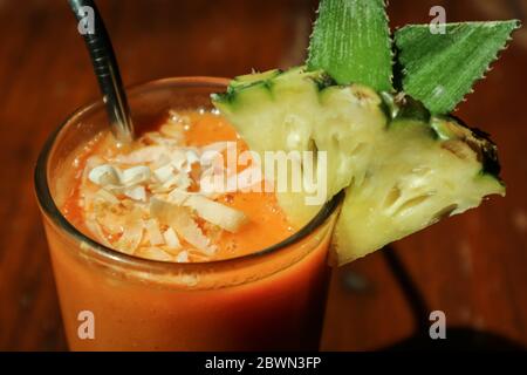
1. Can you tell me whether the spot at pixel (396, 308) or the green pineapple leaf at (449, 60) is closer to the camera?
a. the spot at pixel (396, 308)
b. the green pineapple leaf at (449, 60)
b
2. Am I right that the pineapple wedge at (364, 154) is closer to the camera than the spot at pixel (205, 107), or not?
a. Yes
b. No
a
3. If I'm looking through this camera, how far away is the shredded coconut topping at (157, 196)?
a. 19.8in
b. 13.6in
b
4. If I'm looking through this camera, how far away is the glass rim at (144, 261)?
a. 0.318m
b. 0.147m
a
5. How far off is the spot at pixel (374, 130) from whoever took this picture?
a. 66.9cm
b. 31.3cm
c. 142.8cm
b
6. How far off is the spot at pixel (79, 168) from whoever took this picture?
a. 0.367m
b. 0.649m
a
